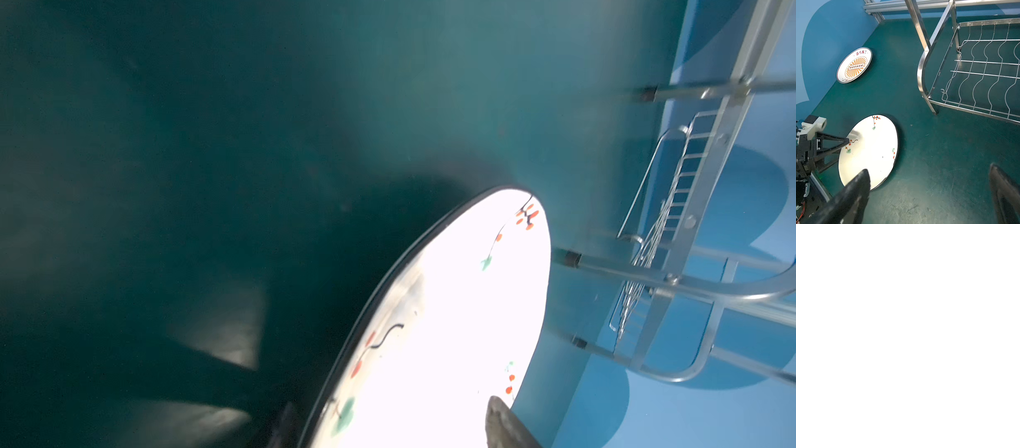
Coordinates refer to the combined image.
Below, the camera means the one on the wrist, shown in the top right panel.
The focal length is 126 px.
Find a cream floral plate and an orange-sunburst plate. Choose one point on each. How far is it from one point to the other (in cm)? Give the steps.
Cream floral plate: pixel (871, 151), depth ~ 36.3 cm
Orange-sunburst plate: pixel (855, 65), depth ~ 60.5 cm
Difference across the image ~ 35.3 cm
Depth difference = 60.5 - 36.3 = 24.2 cm
Straight-line distance = sqrt(difference across the image**2 + depth difference**2) = sqrt(35.3**2 + 24.2**2) = 42.8 cm
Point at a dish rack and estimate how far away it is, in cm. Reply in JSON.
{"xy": [921, 68], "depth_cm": 25.2}
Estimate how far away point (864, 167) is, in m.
0.349
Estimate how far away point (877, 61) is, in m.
0.569
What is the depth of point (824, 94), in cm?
62.1
